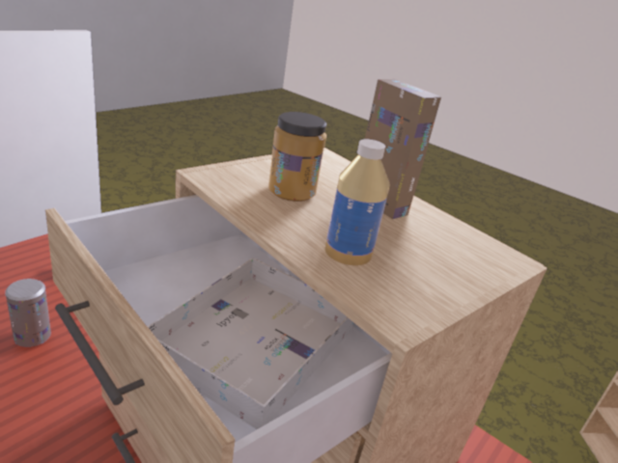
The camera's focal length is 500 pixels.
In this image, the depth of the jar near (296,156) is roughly 721 millimetres.
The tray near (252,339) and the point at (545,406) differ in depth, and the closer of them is the tray near (252,339).
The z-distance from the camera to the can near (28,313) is 938 millimetres.
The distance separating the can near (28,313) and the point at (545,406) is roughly 2151 millimetres.
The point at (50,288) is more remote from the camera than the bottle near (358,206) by 548 millimetres.
